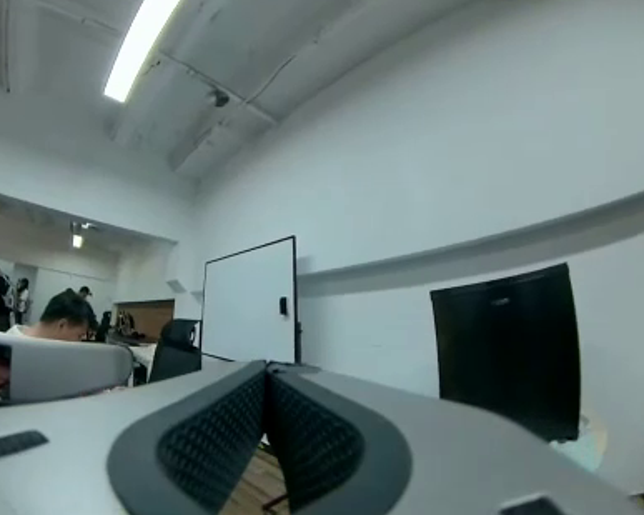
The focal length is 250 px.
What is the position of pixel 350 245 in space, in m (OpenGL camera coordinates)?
(0.175, 0.070, -1.567)

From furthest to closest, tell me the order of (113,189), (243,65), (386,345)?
(113,189) → (243,65) → (386,345)

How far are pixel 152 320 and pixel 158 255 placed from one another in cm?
120.3

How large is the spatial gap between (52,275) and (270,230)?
635.5cm

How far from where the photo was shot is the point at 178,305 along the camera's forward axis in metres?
2.895

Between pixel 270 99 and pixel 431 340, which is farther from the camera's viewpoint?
pixel 270 99

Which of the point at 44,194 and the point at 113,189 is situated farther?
the point at 113,189

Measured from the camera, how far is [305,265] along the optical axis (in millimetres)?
1754

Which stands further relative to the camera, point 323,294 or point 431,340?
point 323,294

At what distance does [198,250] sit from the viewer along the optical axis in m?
2.787

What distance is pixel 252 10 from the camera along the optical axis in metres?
1.339

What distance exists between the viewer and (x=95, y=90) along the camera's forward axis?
1.671 m

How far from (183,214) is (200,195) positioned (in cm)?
34.3

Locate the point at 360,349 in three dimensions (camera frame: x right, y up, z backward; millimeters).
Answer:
(249, -569, -1566)

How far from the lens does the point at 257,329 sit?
1.708m

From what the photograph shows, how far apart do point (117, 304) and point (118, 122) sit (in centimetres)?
536.5

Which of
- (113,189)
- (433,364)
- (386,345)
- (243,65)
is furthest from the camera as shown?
(113,189)

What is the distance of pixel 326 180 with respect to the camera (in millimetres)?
1761

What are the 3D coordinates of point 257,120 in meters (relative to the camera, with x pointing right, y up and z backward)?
(-0.609, 1.374, -2.253)

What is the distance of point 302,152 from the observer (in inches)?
77.59

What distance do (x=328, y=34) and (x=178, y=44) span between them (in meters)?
1.179

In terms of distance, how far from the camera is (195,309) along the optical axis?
8.693 feet

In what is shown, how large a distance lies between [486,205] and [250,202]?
1.897 m
